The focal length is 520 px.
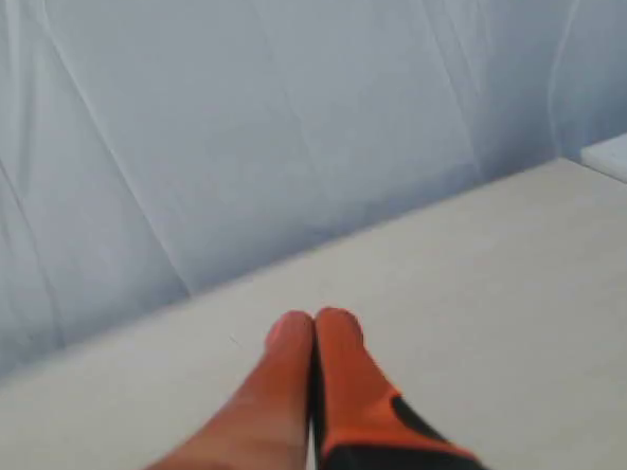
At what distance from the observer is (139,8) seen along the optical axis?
608 millimetres

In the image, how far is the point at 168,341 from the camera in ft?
2.034

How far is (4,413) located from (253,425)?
65.9 centimetres

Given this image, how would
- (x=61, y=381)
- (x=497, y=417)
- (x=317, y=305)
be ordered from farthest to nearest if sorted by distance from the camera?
(x=61, y=381), (x=317, y=305), (x=497, y=417)

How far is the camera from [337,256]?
65.3cm

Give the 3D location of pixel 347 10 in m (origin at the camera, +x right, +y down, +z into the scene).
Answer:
(0.043, -0.278, 0.634)

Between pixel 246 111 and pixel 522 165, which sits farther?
pixel 522 165

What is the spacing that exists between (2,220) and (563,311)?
2.242ft

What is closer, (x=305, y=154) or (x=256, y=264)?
(x=305, y=154)

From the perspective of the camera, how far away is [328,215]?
0.760 meters

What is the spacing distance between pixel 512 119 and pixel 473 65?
99 millimetres

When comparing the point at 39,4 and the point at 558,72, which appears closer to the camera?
the point at 39,4

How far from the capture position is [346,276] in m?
0.603

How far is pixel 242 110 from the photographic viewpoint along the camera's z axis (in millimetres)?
676

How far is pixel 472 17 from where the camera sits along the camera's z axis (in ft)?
2.148

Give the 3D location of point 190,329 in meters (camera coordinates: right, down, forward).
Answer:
(-0.146, 0.112, 0.626)

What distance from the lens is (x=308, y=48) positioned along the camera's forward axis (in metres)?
0.650

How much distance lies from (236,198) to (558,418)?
0.499 metres

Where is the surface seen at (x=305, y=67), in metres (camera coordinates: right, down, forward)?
(-0.010, -0.215, 0.660)

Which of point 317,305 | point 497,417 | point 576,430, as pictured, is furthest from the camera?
point 317,305

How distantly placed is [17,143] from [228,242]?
0.296m

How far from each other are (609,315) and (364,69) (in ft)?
1.369

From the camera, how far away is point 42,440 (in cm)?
53.4
